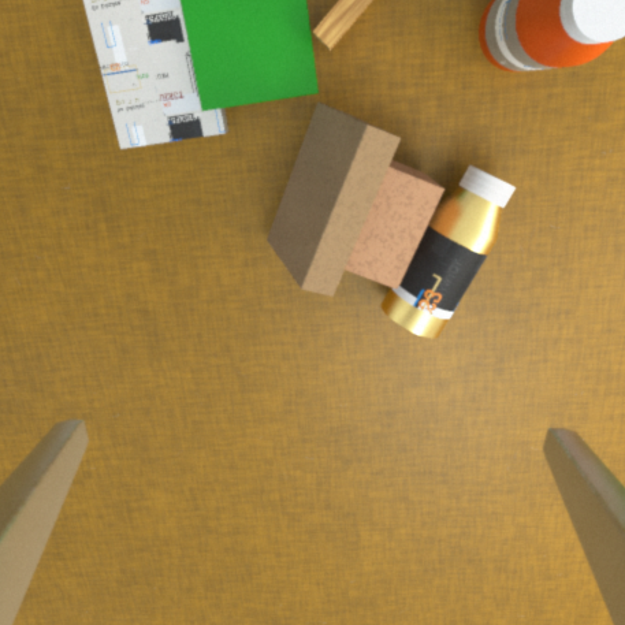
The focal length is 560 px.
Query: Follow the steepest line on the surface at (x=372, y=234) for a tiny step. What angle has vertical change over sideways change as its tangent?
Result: 0°
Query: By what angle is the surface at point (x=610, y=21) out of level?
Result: 0°
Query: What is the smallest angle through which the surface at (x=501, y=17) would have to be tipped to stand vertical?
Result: 0°
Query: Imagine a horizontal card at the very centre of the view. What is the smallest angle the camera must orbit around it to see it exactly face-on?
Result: 22°
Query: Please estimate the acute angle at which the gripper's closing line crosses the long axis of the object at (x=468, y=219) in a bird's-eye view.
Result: 66°
